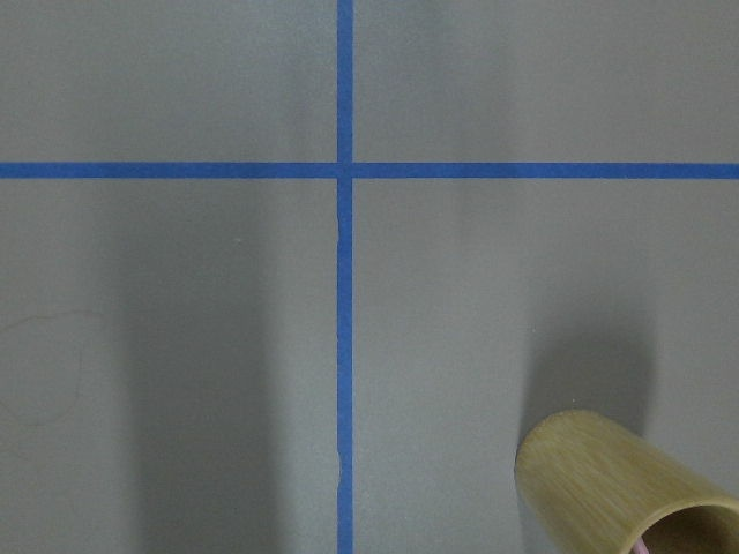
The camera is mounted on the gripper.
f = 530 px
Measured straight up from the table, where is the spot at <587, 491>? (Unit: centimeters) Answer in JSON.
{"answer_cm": 8.5}
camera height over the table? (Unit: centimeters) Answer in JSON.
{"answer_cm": 33.8}
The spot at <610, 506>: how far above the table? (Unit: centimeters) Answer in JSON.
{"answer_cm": 10.3}
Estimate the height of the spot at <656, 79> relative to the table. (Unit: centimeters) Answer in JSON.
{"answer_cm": 0.0}
